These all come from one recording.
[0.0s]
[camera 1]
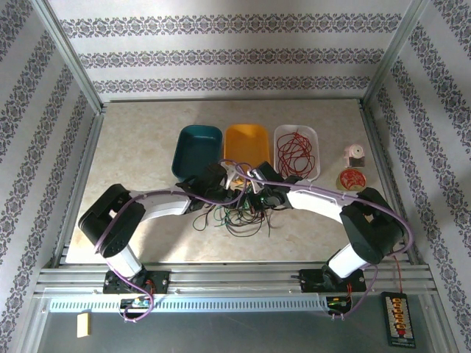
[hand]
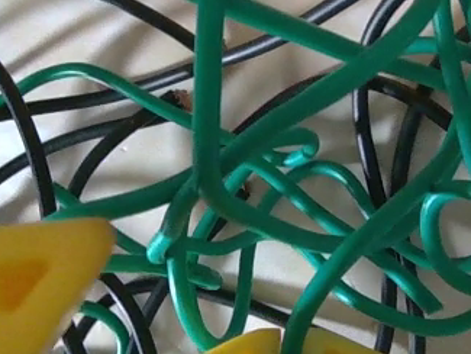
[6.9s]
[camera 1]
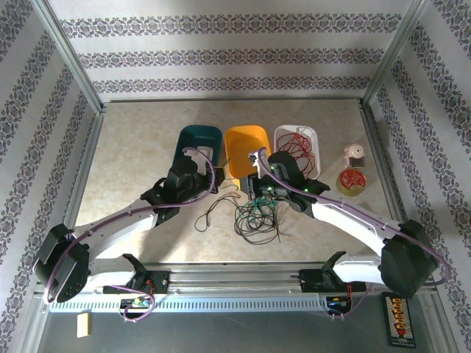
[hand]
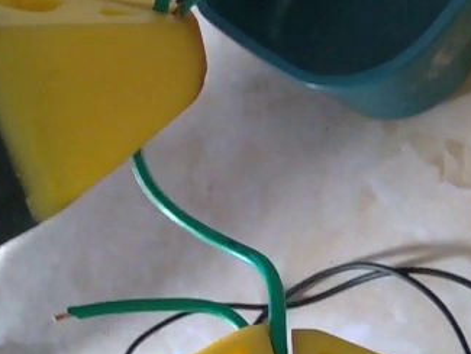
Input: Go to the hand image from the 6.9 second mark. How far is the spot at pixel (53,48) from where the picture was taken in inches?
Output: 3.5 inches
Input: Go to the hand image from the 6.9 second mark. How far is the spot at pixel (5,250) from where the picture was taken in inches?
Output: 17.2 inches
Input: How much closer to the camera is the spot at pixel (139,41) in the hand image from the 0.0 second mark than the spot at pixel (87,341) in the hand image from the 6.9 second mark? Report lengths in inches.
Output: 9.0 inches
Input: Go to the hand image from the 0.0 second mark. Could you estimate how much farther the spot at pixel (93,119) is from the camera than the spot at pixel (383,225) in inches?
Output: 2.2 inches
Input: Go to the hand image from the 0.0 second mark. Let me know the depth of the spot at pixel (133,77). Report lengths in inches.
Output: 5.1 inches
